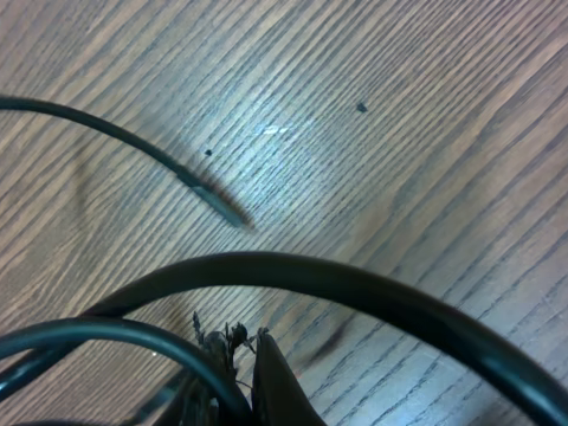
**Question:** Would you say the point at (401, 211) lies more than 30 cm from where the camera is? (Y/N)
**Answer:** N.

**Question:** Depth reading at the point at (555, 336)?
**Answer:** Around 17.4 cm.

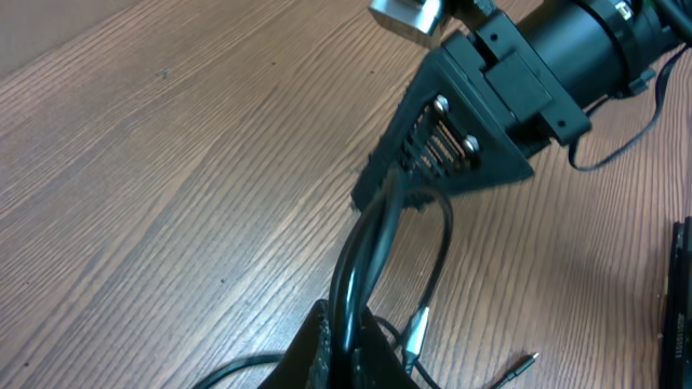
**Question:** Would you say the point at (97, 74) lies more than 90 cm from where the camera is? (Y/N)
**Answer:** N.

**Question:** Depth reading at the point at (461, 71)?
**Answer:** Around 14.1 cm.

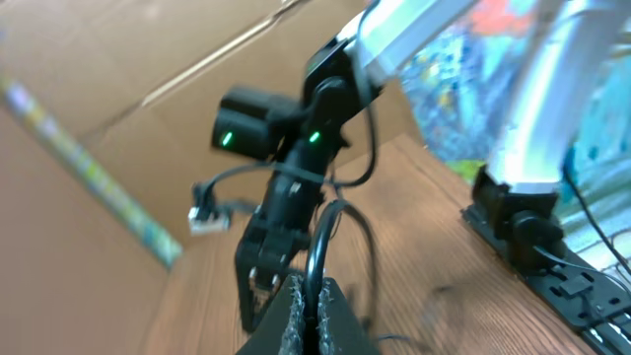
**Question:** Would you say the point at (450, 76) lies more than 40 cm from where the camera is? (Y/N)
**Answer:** Y.

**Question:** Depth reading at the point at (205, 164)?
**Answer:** Around 88.0 cm.

